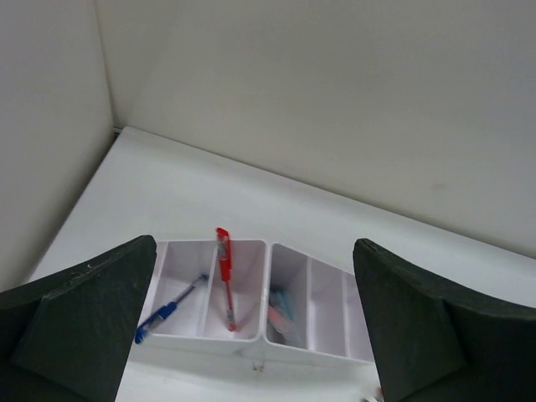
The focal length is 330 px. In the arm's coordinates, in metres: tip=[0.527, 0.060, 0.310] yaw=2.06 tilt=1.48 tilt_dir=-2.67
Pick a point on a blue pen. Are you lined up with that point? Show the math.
Blue pen: pixel (166, 310)
Going straight down, the gripper lands at: (200, 346)
Offset right in the picture ≈ -0.040 m
Offset up in the picture ≈ 0.023 m
Picture right, in the arm's axes = (cos(yaw), sin(yaw)) = (cos(2.06), sin(2.06)) = (-0.470, 0.883)
Picture up, in the arm's axes = (-sin(yaw), cos(yaw)) = (-0.883, -0.470)
Move = offset right × picture right + offset up × picture up = -0.040 × (-0.470, 0.883) + 0.023 × (-0.883, -0.470) = (-0.002, -0.046) m
Goal = tip + move = (0.527, 0.060) + (-0.002, -0.046) = (0.525, 0.014) m
Length of the move = √((-0.002)² + (-0.046)²) = 0.046 m
Lined up (within 0.02 m)? 0.046 ≥ 0.02, so no
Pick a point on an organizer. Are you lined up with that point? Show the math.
Organizer: pixel (322, 295)
Going straight down, the gripper lands at: (200, 346)
Offset right in the picture ≈ 0.144 m
Offset up in the picture ≈ 0.069 m
Picture right, in the arm's axes = (cos(yaw), sin(yaw)) = (cos(2.06), sin(2.06)) = (-0.470, 0.883)
Picture up, in the arm's axes = (-sin(yaw), cos(yaw)) = (-0.883, -0.470)
Move = offset right × picture right + offset up × picture up = 0.144 × (-0.470, 0.883) + 0.069 × (-0.883, -0.470) = (-0.129, 0.095) m
Goal = tip + move = (0.527, 0.060) + (-0.129, 0.095) = (0.398, 0.155) m
Length of the move = √((-0.129)² + 0.095²) = 0.160 m
Lined up (within 0.02 m)? 0.160 ≥ 0.02, so no
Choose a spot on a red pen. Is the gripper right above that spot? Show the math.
Red pen: pixel (224, 239)
Going straight down, the gripper lands at: (200, 346)
Offset right in the picture ≈ 0.005 m
Offset up in the picture ≈ 0.082 m
Picture right, in the arm's axes = (cos(yaw), sin(yaw)) = (cos(2.06), sin(2.06)) = (-0.470, 0.883)
Picture up, in the arm's axes = (-sin(yaw), cos(yaw)) = (-0.883, -0.470)
Move = offset right × picture right + offset up × picture up = 0.005 × (-0.470, 0.883) + 0.082 × (-0.883, -0.470) = (-0.075, -0.034) m
Goal = tip + move = (0.527, 0.060) + (-0.075, -0.034) = (0.452, 0.026) m
Length of the move = √((-0.075)² + (-0.034)²) = 0.082 m
Lined up (within 0.02 m)? 0.082 ≥ 0.02, so no
